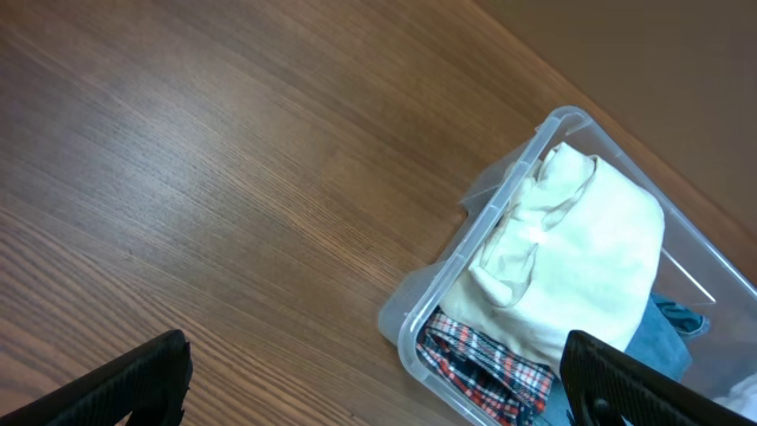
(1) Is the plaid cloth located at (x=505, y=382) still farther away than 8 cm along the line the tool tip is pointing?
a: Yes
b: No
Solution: a
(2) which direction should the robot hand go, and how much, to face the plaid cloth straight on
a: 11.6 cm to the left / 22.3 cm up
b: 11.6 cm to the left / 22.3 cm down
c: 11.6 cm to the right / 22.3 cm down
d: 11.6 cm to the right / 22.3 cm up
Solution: c
